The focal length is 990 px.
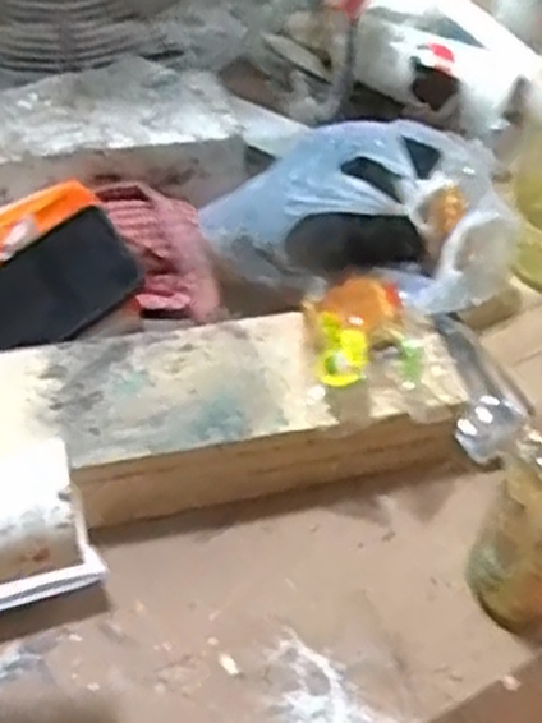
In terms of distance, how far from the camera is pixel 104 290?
2.461ft

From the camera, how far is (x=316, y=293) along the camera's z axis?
73.7 cm

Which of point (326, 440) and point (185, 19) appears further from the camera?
point (185, 19)

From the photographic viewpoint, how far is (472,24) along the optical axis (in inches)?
42.15

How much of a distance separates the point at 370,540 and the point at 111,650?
0.198 meters

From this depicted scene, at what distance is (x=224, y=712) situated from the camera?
0.619 metres

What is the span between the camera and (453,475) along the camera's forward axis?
30.01 inches

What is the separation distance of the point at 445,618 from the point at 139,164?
1.423ft

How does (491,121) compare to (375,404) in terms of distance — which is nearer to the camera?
(375,404)

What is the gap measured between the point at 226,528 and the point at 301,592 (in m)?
0.071

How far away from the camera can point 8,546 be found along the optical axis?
45.6 centimetres

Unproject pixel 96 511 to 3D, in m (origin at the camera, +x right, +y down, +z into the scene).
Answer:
(-0.119, 0.103, 0.682)

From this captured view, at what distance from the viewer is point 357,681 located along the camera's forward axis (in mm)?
641

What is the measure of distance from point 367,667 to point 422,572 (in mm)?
85

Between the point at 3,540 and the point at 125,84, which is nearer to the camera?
the point at 3,540

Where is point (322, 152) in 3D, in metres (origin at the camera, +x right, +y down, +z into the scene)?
(0.041, -0.164, 0.783)

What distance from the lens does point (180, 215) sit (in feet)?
2.766

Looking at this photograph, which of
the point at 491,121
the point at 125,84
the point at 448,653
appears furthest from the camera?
the point at 491,121

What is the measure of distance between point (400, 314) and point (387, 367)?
5.0cm

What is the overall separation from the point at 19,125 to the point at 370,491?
40.5cm

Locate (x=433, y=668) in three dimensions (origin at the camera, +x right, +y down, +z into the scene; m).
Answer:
(0.111, 0.210, 0.665)

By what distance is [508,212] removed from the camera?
78.4cm

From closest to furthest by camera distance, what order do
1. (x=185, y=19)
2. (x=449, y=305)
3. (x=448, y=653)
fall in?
1. (x=448, y=653)
2. (x=449, y=305)
3. (x=185, y=19)
